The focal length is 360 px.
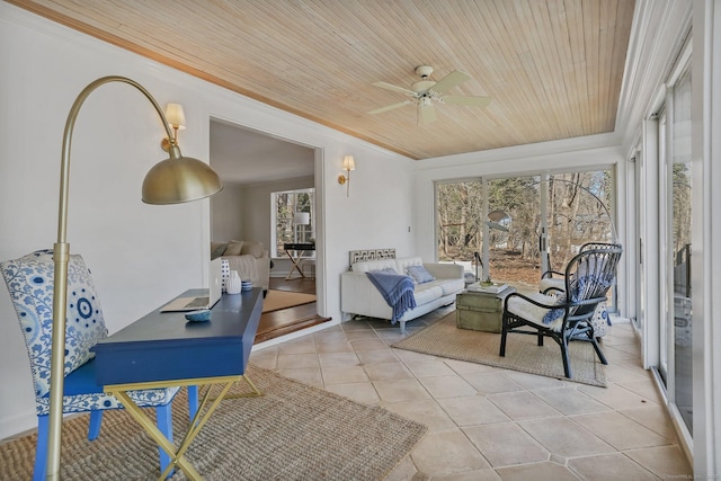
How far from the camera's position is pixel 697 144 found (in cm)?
141

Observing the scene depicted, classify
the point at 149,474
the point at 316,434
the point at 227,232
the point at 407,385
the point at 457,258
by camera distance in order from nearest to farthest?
the point at 149,474
the point at 316,434
the point at 407,385
the point at 457,258
the point at 227,232

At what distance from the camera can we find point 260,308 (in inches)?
86.7

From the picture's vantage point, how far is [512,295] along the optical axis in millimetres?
3295

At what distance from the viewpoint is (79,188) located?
2.41 meters

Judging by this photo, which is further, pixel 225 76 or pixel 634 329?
pixel 634 329

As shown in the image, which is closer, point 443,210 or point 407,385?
point 407,385

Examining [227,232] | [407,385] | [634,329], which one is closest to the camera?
[407,385]

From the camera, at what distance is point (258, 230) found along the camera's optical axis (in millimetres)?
9469

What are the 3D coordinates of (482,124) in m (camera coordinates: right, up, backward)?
(1.52, 1.44, -4.50)

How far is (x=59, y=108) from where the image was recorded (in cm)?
233

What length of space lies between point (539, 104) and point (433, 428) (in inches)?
134

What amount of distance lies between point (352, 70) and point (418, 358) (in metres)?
2.61

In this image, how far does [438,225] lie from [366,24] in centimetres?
455

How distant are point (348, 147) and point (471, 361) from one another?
125 inches

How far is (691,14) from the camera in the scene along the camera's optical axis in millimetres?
1700

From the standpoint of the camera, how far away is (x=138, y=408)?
149 cm

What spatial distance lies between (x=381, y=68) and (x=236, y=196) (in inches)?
292

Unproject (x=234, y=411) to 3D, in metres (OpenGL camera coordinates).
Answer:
(-0.83, -1.13, -2.39)

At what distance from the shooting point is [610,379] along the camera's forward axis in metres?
2.82

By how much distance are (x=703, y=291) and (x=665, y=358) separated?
6.36 feet

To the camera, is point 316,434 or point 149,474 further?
point 316,434

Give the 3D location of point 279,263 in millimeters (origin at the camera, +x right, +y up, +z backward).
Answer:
(-2063, -577, -9289)
